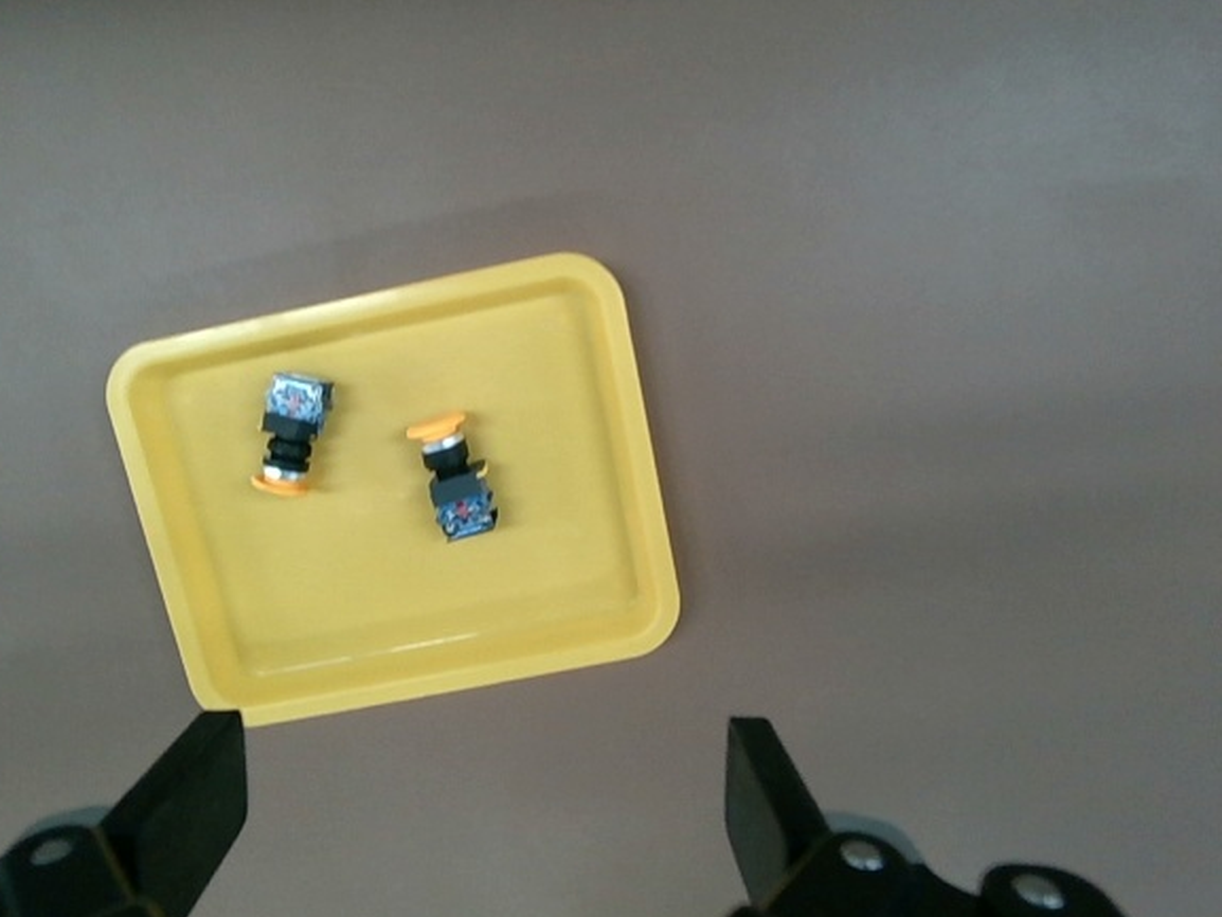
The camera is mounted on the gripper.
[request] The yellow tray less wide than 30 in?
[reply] Yes
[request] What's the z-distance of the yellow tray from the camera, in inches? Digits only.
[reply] 22.0
